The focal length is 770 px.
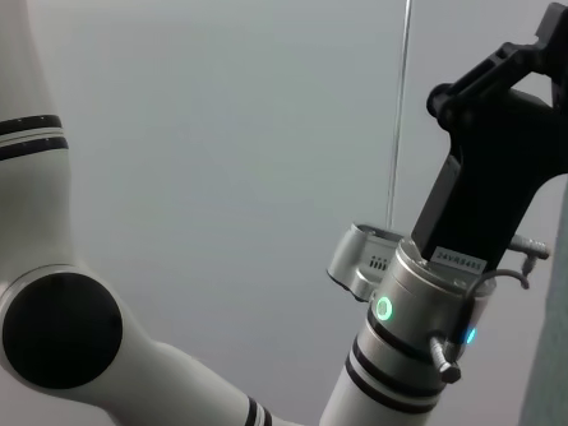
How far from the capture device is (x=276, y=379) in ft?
2.215

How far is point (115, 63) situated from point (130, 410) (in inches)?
16.71

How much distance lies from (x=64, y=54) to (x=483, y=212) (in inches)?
19.25

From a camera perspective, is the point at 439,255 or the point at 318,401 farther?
the point at 318,401

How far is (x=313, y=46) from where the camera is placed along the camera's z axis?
0.749 metres

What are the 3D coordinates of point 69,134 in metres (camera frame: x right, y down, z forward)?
(-0.199, -0.073, 0.715)

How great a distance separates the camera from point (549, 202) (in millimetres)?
724

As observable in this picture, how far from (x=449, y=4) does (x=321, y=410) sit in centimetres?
41.0

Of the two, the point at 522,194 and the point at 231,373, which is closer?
the point at 522,194

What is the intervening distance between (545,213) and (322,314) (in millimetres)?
229

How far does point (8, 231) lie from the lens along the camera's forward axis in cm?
37.4

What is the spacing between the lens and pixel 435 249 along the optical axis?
39.6 cm

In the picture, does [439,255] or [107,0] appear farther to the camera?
[107,0]

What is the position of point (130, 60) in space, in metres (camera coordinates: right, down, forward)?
(-0.147, -0.146, 0.736)

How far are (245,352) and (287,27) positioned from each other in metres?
0.315

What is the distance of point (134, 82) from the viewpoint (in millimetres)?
731

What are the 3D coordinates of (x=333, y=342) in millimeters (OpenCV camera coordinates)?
(44, 114, 685)

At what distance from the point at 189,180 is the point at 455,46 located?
29.1 cm

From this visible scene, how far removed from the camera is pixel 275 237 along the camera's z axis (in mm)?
703

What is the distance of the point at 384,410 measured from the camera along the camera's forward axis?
41.7 centimetres

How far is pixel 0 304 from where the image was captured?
0.364 meters
